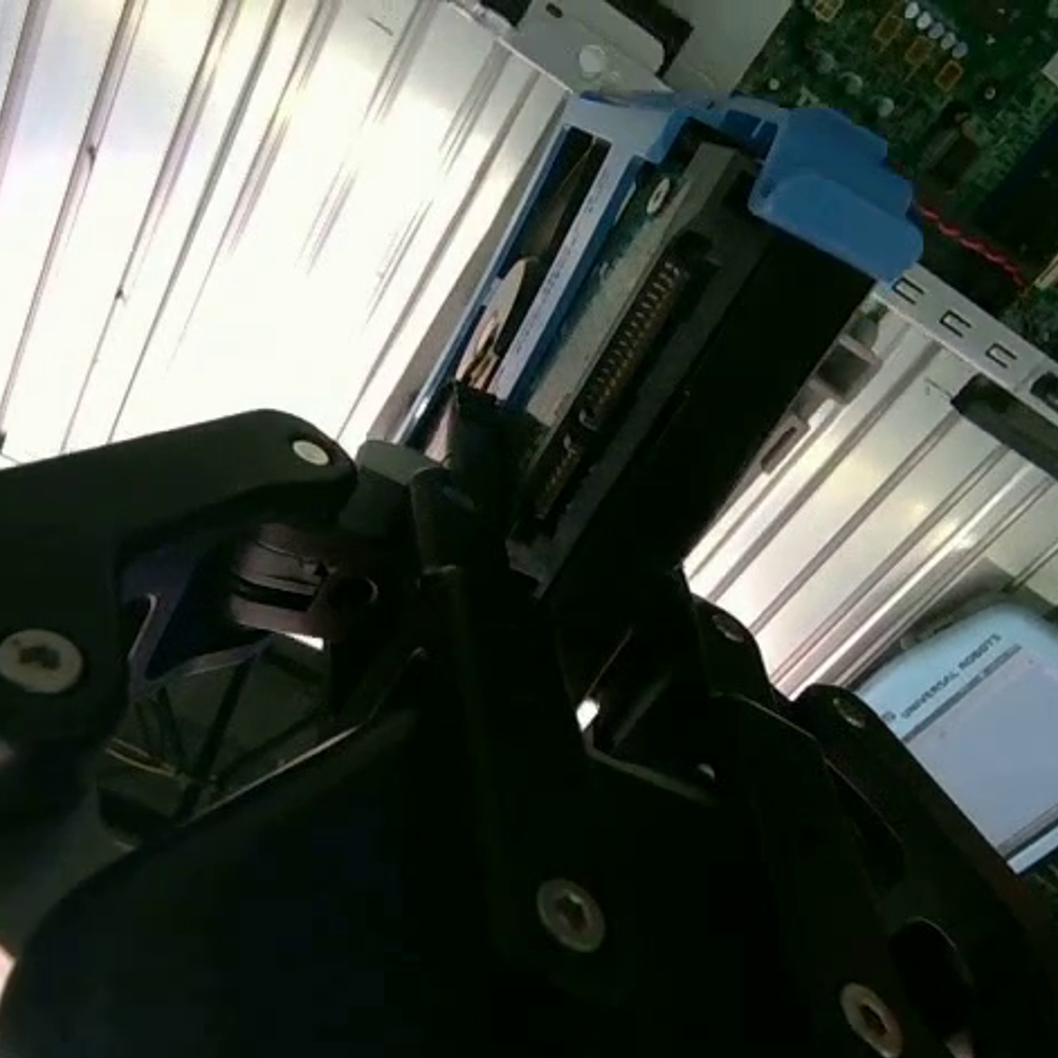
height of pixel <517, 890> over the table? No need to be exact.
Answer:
438 millimeters
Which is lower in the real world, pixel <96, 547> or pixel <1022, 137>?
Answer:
pixel <1022, 137>
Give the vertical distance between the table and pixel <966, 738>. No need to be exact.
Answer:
35 millimeters
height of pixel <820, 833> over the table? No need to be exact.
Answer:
421 millimeters
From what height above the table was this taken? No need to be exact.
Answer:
480 millimeters
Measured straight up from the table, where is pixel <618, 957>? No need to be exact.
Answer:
441 millimeters
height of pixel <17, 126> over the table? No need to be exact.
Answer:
0 millimeters
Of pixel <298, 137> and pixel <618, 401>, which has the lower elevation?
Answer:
pixel <298, 137>
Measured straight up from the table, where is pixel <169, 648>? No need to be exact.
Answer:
404 millimeters
